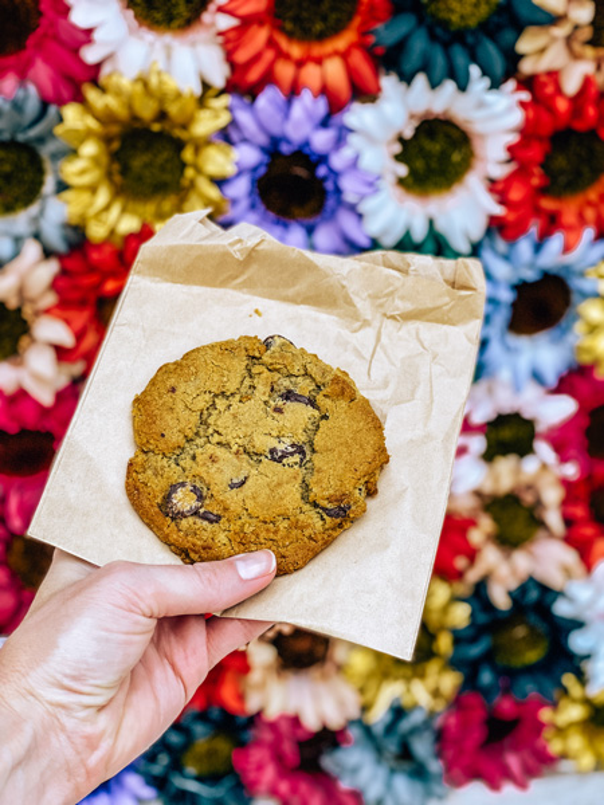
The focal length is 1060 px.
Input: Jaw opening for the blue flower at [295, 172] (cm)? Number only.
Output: 9.8
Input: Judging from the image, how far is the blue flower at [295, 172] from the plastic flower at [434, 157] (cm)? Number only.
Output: 7.2
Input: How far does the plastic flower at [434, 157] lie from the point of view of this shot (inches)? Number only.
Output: 21.7
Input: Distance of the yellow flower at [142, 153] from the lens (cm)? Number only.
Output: 53.9
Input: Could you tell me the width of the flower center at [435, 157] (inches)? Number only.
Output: 1.7
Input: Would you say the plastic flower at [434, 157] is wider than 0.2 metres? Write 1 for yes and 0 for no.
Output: 0
